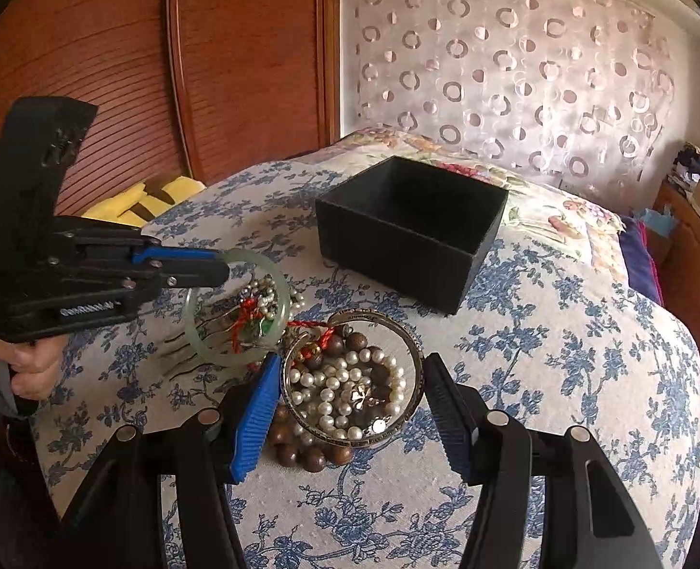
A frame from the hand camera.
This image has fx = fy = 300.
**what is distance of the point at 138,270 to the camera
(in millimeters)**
120 mm

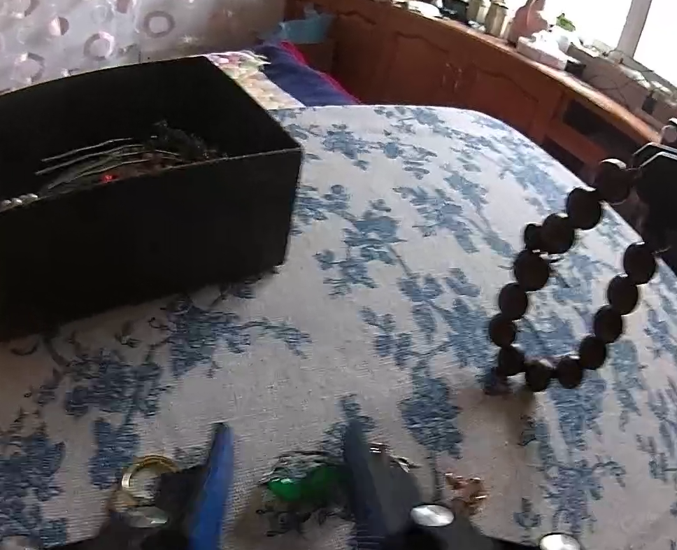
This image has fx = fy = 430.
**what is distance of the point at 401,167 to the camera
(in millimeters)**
271 mm

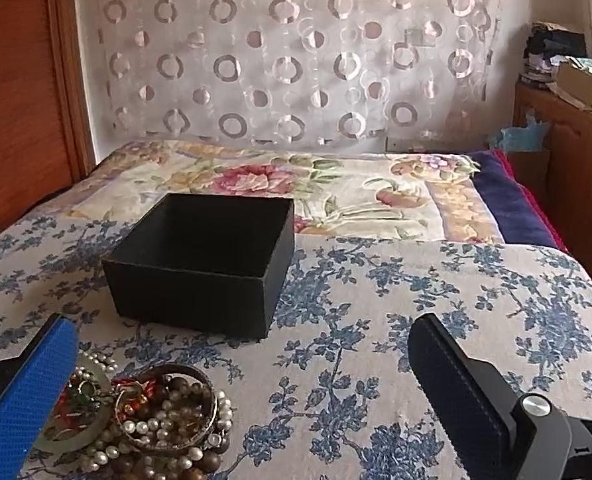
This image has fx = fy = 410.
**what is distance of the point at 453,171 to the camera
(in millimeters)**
1330 mm

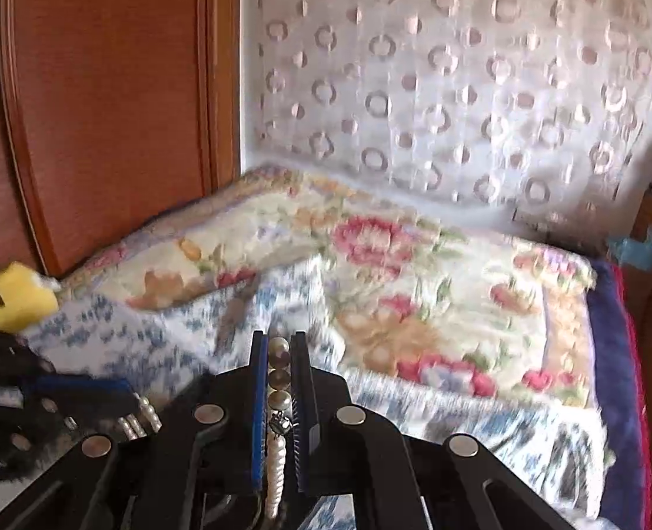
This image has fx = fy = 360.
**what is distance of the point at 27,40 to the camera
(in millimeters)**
487 mm

